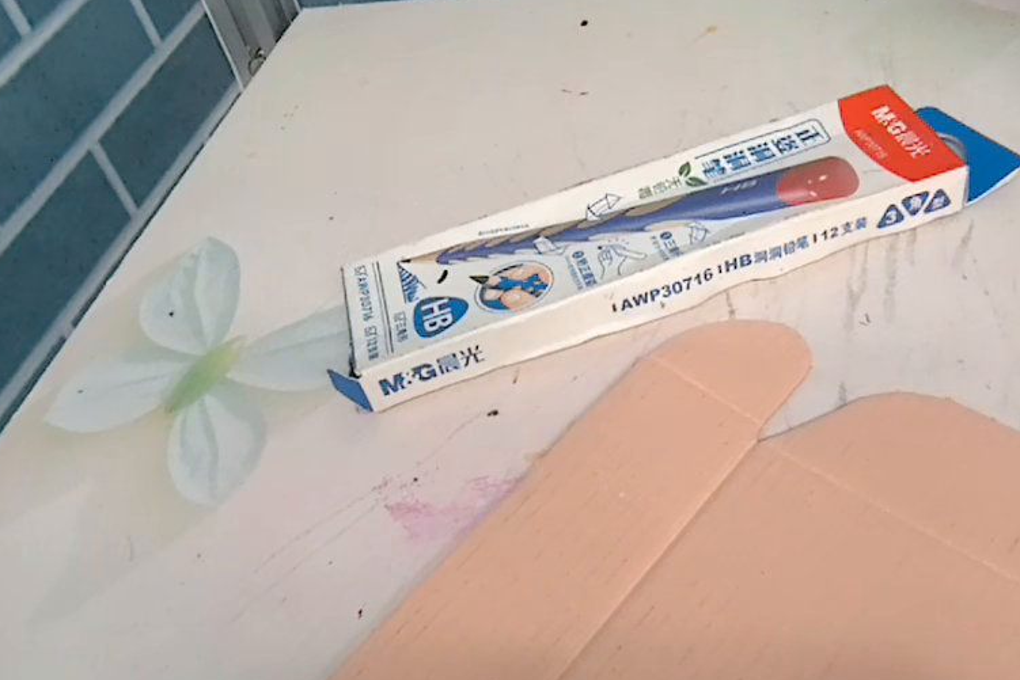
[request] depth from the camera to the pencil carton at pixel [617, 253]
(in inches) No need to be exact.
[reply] about 11 in
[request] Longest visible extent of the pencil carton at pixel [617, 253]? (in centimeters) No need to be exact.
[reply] about 20 cm
